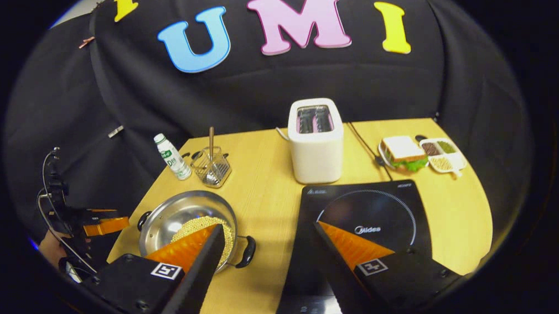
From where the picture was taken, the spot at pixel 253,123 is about 82.6 cm away.
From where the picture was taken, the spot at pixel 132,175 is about 86.3 cm away.
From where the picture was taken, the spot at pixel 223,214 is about 39.4 cm away.
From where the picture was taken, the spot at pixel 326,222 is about 32.9 cm away.
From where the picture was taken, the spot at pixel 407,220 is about 27.1 cm away.
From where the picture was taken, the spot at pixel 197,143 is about 82.3 cm away.
